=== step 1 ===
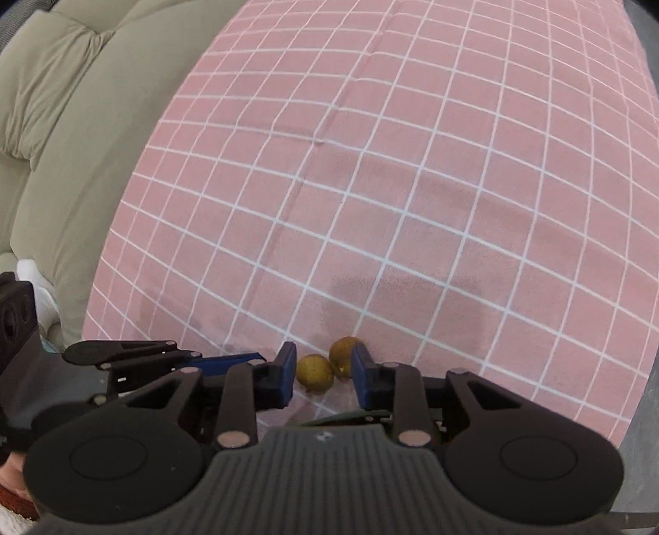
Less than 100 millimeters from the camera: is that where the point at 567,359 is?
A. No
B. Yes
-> A
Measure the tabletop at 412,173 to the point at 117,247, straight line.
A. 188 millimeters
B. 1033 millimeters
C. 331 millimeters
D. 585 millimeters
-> C
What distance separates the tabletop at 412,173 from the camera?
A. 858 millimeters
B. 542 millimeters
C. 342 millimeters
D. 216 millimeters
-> D
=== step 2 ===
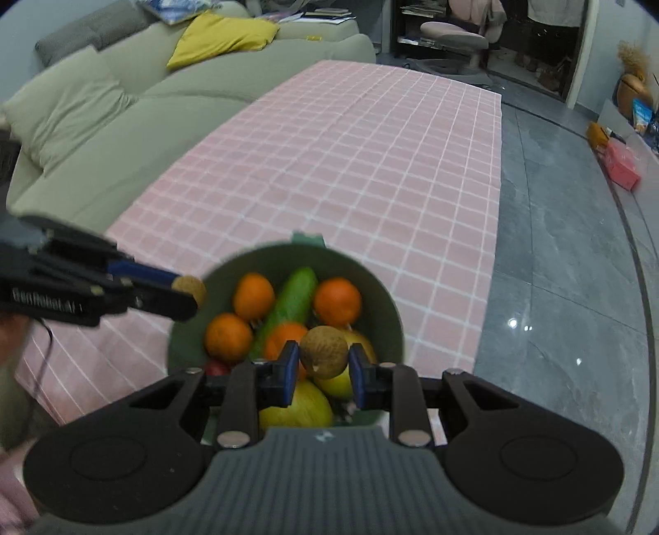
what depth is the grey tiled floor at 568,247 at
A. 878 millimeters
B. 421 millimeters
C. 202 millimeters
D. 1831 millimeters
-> A
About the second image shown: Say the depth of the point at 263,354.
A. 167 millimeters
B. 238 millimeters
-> B
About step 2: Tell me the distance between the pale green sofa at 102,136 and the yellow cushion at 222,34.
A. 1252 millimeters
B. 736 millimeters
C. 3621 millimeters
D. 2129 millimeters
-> B
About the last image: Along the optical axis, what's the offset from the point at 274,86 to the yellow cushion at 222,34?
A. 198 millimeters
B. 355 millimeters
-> A
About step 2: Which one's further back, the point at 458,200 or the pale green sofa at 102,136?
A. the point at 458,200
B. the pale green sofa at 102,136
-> B
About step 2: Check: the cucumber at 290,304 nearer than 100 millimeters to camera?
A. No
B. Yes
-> A
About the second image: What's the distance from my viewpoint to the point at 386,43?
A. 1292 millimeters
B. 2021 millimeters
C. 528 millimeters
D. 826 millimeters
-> B
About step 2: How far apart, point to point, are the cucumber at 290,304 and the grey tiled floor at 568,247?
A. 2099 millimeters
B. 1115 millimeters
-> B
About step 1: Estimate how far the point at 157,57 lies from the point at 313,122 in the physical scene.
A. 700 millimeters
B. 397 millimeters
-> B
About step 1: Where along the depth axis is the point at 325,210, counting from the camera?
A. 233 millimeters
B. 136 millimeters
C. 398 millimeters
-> A
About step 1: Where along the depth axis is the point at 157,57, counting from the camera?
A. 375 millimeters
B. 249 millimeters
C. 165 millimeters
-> A
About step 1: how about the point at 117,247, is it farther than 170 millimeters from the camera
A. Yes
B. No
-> A
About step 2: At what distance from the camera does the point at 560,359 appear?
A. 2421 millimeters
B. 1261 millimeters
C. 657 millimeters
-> C
